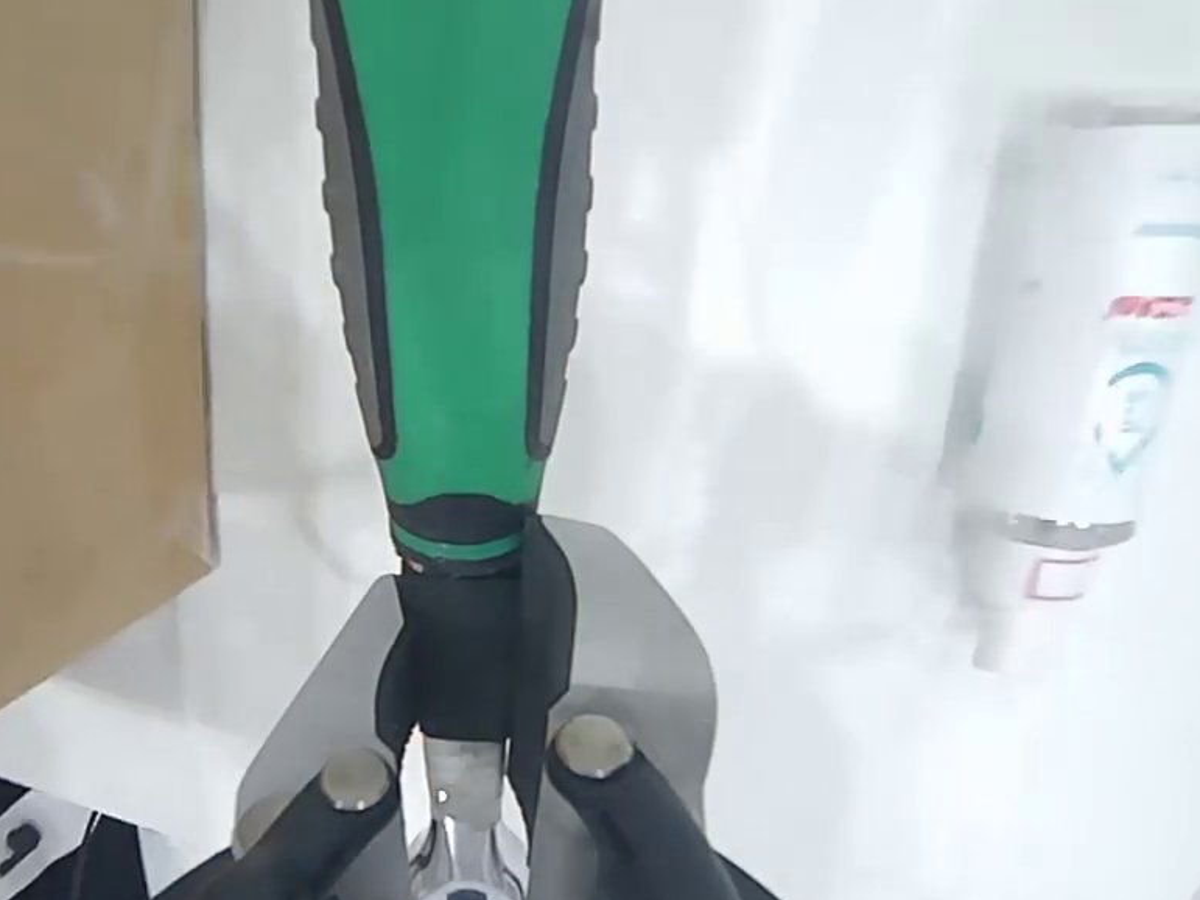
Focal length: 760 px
length of the white bottle seen at (1088, 344) - 15.3 centimetres.
the white bottle seen at (1088, 344) depth - 16.6 centimetres.
